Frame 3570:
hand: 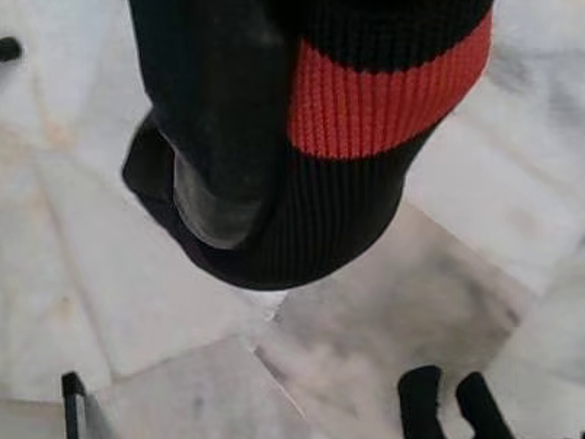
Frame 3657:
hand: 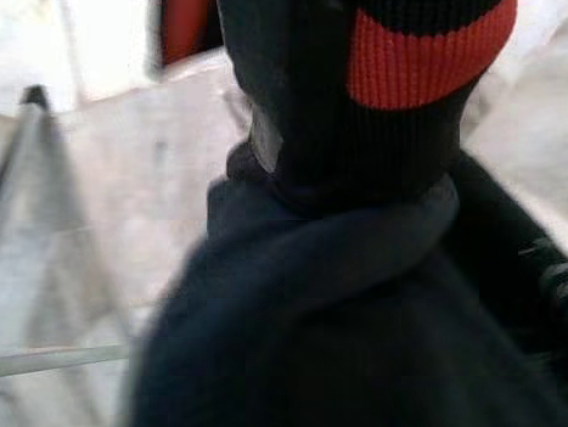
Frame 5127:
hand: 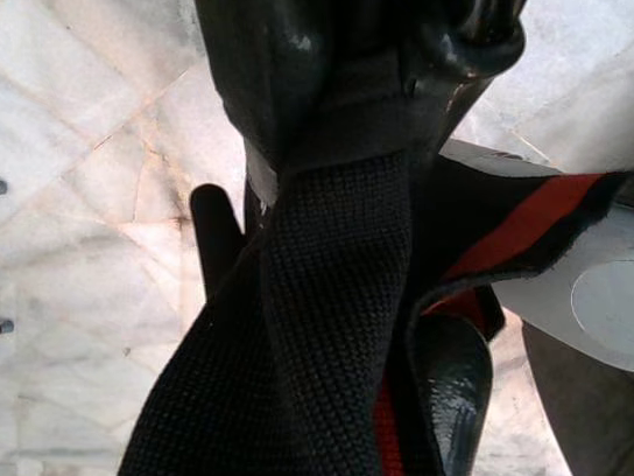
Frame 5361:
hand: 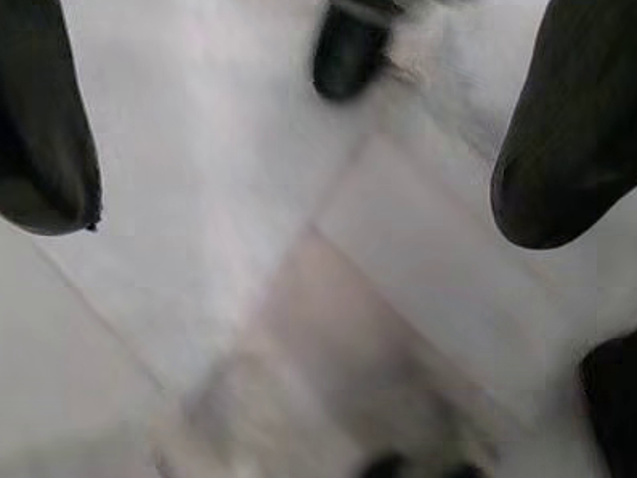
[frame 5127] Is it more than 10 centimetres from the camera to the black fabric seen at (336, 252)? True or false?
false
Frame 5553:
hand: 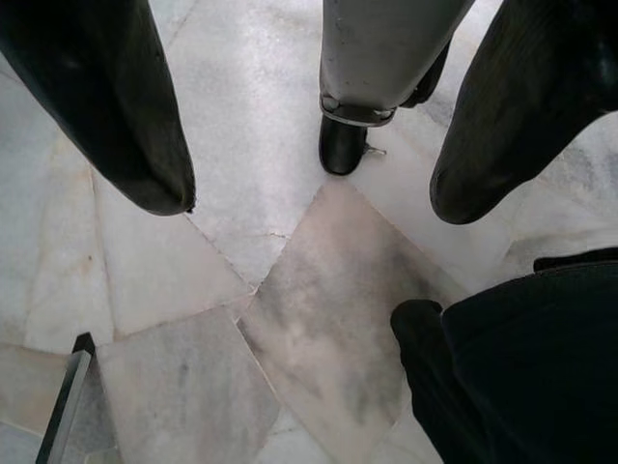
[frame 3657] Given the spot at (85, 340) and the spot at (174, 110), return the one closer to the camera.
spot at (174, 110)
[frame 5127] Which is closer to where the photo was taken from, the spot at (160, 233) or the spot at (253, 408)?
spot at (253, 408)
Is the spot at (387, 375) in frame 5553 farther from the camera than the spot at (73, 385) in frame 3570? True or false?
false
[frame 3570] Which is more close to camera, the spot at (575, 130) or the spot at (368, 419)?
spot at (575, 130)
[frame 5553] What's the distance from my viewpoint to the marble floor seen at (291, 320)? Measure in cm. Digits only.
62.8
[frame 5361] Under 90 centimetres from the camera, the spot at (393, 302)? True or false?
true
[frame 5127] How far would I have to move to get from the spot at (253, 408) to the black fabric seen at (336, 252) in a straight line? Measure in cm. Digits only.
2.5
